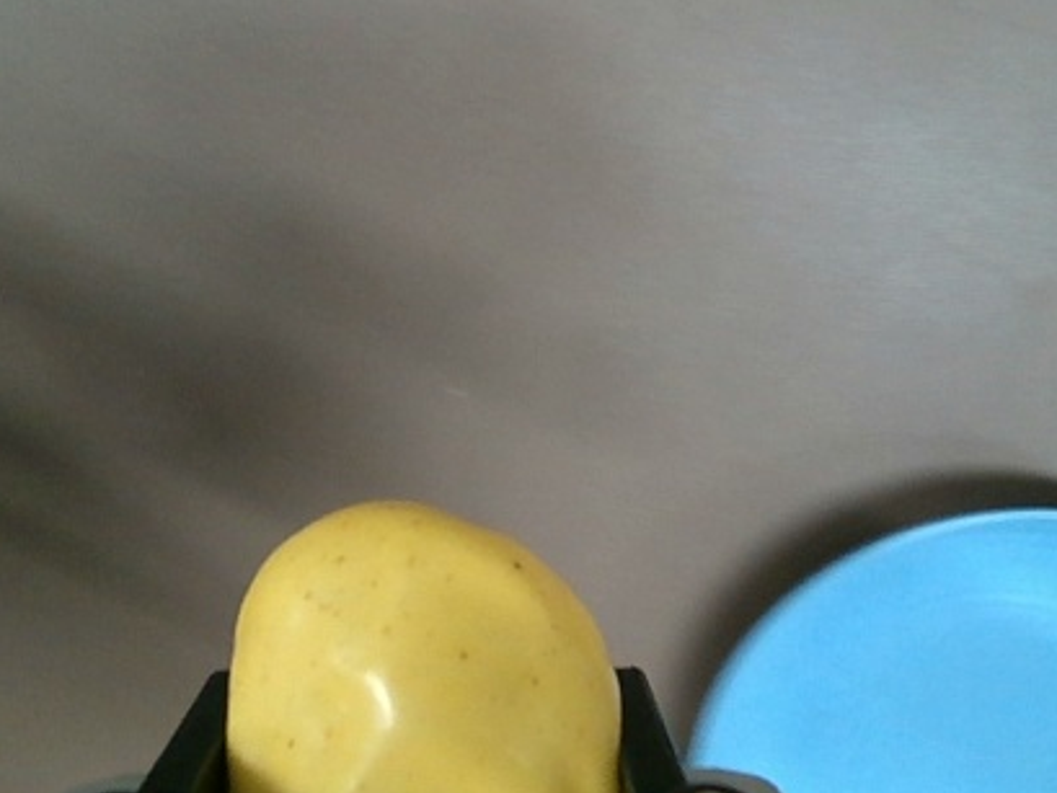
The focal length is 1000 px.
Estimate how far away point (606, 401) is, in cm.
31.9
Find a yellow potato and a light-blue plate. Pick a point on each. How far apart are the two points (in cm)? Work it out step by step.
Yellow potato: at (419, 747), depth ~ 12.3 cm
Light-blue plate: at (1019, 709), depth ~ 32.0 cm
Offset in the image plane ~ 19.1 cm
Depth offset = 32.0 - 12.3 = 19.7 cm
Total distance = sqrt(offset in the image plane**2 + depth offset**2) = sqrt(19.1**2 + 19.7**2) = 27.4 cm
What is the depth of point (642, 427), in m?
0.320
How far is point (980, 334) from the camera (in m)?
0.302
